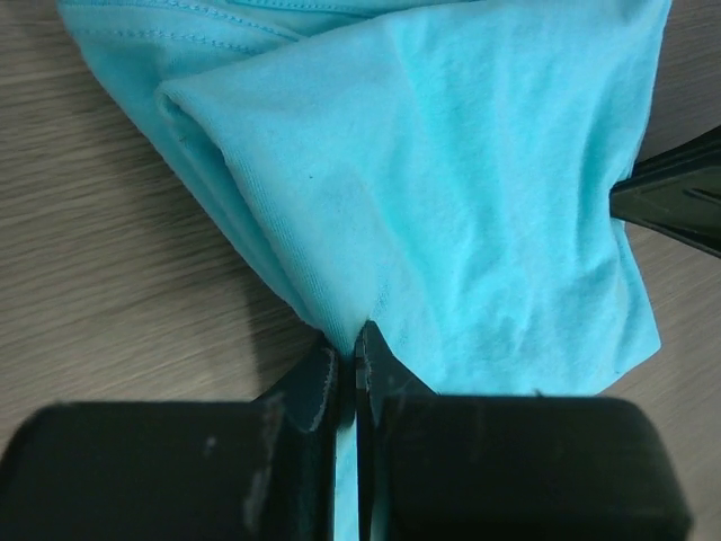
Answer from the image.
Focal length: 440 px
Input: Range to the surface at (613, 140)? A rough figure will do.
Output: About 0.21 meters.
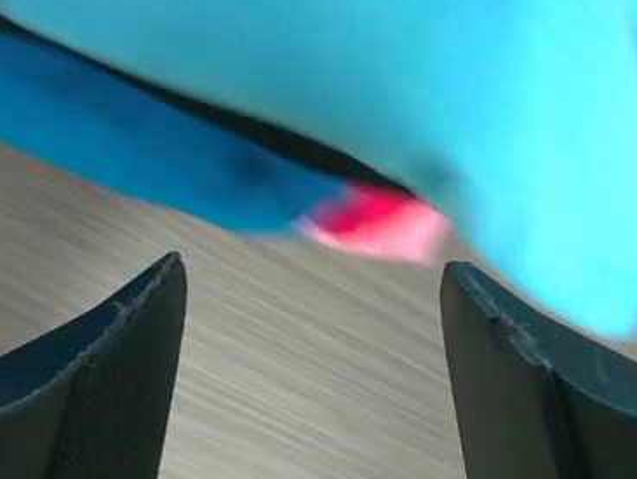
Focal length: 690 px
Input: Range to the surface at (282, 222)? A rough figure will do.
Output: About 0.21 meters.
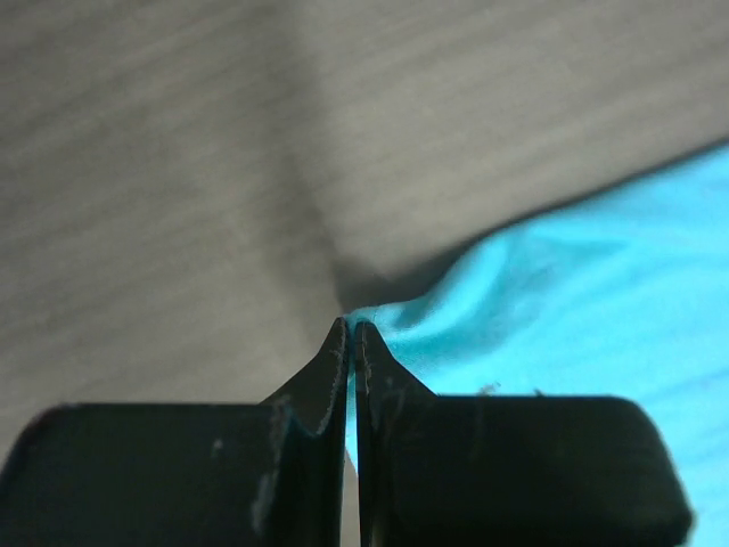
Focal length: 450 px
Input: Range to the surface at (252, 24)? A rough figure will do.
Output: About 0.13 meters.
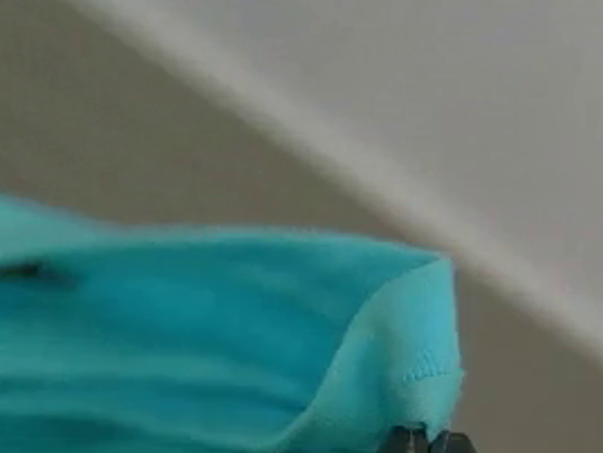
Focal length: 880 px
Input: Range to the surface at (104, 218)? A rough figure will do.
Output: About 0.52 meters.
